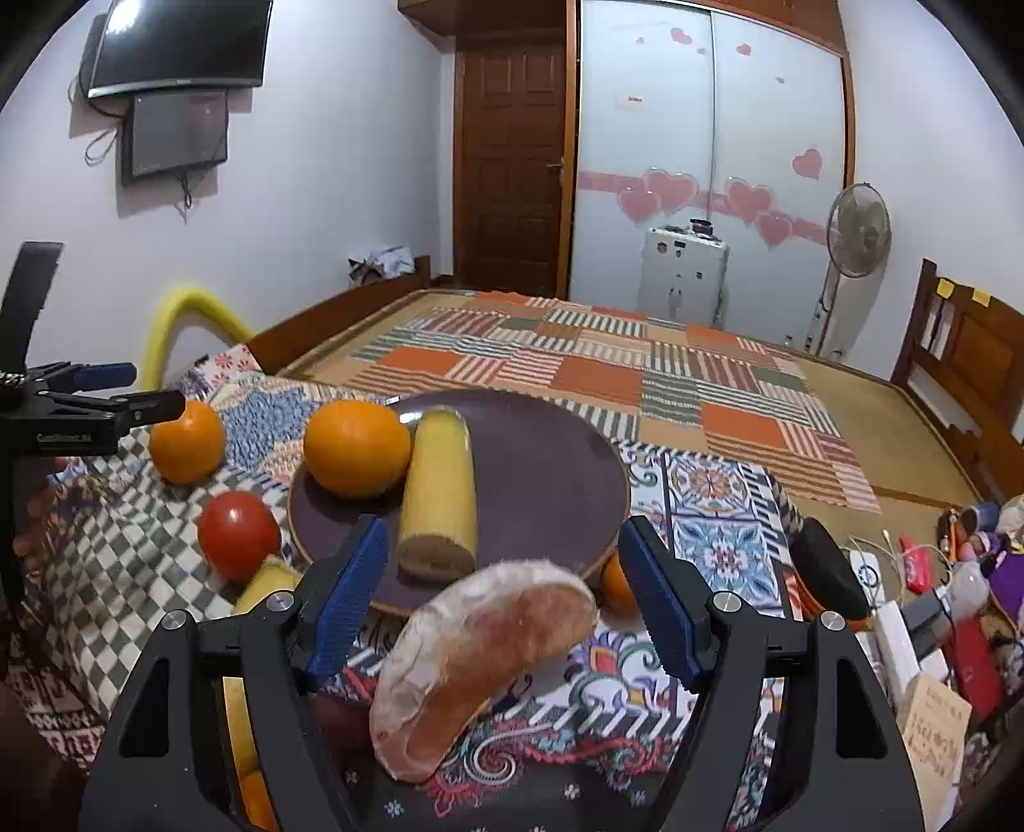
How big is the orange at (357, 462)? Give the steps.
Actual size ≈ 5.5 cm
Edge pixels: (357, 399), (357, 500)
Size in pixels = 500 - 399 = 101 px
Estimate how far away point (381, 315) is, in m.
1.107
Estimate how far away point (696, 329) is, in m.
1.117
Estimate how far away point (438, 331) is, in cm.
100.9
